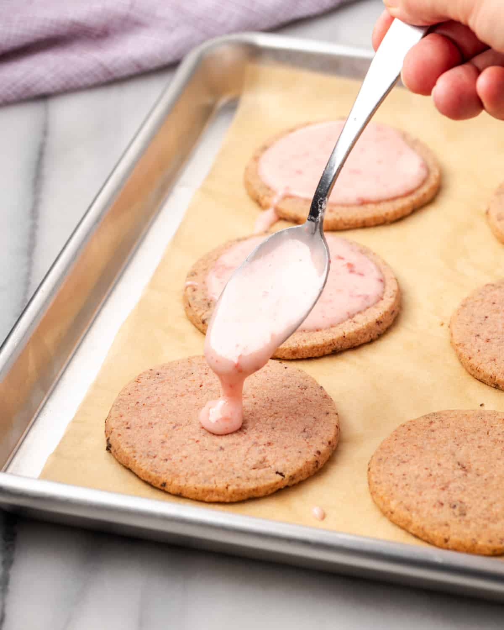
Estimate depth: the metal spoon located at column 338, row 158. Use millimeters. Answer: 404 millimeters
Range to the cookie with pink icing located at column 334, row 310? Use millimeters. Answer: 452 millimeters
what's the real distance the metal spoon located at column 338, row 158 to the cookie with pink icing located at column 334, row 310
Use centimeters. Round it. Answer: 7 centimeters
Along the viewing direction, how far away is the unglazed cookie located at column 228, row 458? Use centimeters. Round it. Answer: 39 centimeters
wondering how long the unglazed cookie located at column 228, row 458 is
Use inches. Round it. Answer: 3 inches
